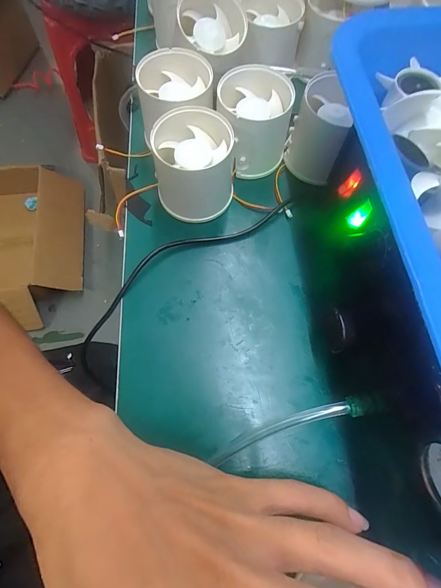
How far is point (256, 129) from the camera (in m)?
0.212
